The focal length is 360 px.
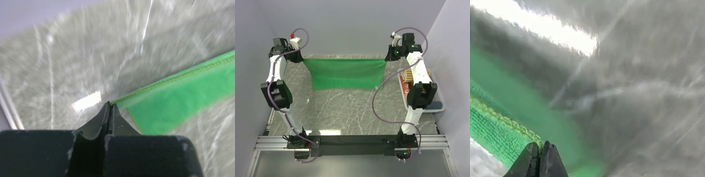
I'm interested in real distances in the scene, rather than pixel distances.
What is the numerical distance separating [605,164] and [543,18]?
165 mm

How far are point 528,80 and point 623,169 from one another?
135mm

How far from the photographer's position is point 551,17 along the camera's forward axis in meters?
0.379

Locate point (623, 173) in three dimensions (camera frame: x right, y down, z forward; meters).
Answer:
(0.036, 0.086, 0.366)

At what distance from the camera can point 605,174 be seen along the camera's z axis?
369 mm

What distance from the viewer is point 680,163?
0.354m

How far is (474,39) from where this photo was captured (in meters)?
0.397

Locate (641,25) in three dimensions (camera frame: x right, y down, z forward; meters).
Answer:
(0.052, -0.061, 0.361)

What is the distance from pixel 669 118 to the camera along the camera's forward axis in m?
0.356

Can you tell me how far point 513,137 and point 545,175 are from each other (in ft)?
0.185

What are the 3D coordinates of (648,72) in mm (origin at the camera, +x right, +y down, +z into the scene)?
(58, -15, 360)

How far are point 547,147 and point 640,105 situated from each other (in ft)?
0.766

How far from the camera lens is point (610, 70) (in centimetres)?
36.7

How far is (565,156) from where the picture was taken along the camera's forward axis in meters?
0.371

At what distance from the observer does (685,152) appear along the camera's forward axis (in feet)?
1.160

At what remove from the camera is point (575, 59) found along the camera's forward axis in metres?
0.374

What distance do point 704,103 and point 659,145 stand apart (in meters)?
0.058

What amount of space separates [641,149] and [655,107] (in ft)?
0.141
